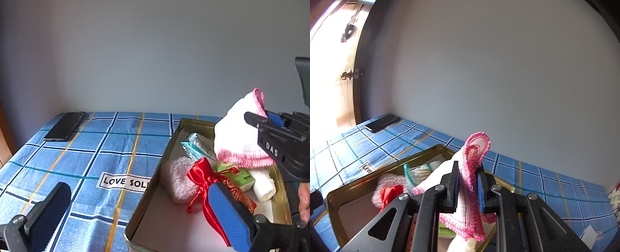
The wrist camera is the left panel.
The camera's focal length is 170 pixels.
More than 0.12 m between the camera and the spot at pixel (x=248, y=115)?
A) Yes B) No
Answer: A) Yes
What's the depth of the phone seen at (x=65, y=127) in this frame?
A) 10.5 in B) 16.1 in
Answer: B) 16.1 in
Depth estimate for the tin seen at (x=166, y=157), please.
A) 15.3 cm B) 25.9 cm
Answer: B) 25.9 cm
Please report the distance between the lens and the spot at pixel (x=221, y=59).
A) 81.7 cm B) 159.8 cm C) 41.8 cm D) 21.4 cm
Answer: C) 41.8 cm
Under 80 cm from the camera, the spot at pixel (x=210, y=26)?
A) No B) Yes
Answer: B) Yes
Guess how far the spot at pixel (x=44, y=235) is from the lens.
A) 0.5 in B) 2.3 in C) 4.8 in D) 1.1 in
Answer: B) 2.3 in
